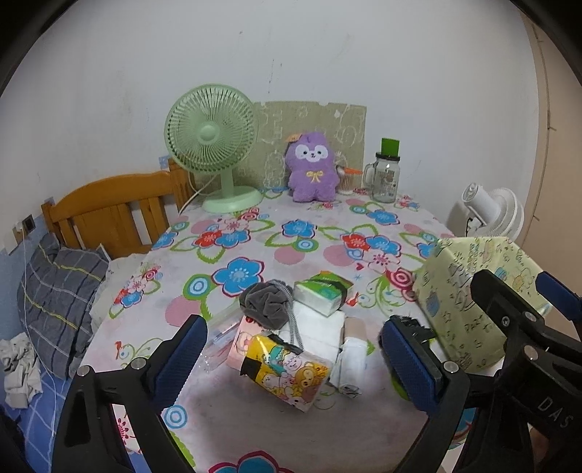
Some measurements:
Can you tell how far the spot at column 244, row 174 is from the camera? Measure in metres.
0.676 metres

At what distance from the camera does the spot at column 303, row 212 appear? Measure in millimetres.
537 millimetres

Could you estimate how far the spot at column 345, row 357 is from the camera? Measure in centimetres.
20.4 centimetres

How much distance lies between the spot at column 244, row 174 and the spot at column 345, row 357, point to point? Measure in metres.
0.629 metres

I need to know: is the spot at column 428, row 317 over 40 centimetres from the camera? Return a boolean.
false

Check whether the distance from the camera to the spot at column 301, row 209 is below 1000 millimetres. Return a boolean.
true

